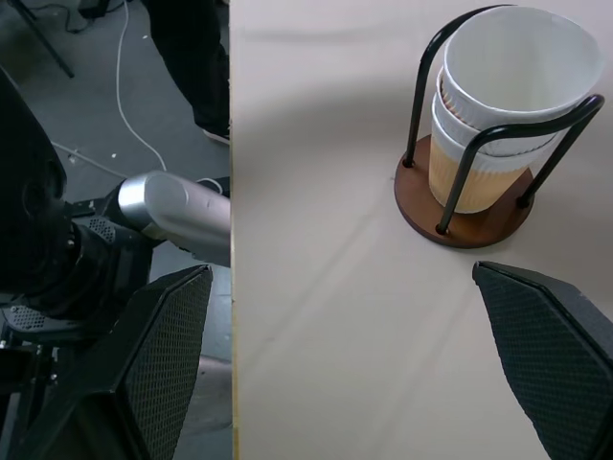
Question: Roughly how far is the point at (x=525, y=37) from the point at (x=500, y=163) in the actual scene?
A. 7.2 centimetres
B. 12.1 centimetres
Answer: A

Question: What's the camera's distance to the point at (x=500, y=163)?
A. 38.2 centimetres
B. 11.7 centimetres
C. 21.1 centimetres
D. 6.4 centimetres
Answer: C

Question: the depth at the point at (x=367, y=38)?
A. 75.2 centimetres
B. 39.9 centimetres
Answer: B

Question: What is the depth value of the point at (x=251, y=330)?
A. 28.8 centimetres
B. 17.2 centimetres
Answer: A

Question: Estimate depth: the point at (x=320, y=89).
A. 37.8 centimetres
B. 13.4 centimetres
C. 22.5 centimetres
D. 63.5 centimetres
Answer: A

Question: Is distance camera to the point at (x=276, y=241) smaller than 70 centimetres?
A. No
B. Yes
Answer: B

